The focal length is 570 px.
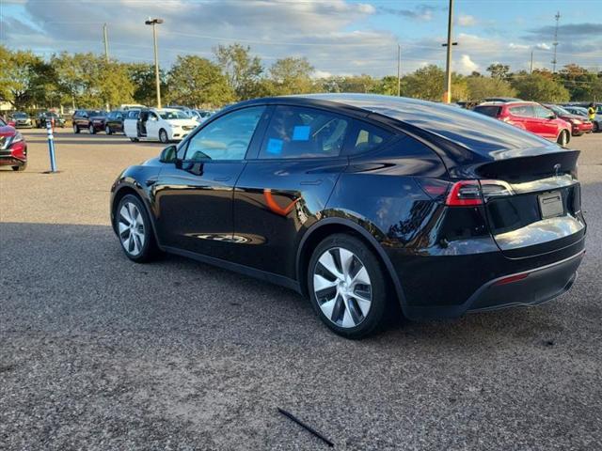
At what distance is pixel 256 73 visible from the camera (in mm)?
66375

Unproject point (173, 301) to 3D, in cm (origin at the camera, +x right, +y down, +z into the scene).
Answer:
(-103, 61, 464)

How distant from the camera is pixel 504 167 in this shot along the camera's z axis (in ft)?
10.9

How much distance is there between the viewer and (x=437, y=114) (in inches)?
162

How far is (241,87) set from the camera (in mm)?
66250

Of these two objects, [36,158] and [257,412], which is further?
[36,158]

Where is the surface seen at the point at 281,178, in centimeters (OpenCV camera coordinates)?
(-14, -34, 407)

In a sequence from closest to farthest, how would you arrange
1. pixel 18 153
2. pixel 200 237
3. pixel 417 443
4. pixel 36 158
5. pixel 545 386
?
pixel 417 443 < pixel 545 386 < pixel 200 237 < pixel 18 153 < pixel 36 158

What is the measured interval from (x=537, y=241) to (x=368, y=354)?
1238mm

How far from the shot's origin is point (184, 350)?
3684mm

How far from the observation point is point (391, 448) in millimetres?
2611

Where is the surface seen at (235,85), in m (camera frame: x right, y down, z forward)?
(-7.56, -16.27, 66.25)

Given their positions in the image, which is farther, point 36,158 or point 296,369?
point 36,158

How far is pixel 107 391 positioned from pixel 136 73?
236 ft

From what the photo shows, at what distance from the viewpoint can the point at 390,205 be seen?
341cm

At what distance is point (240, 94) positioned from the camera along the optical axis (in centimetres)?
6644

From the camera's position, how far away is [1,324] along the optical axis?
164 inches

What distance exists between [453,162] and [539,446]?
1551 mm

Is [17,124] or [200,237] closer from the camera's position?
[200,237]

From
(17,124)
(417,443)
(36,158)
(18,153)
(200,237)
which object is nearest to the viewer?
(417,443)

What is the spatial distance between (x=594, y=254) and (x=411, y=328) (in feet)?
9.75

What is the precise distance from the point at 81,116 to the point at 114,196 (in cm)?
3930

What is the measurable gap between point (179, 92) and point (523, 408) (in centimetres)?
6045
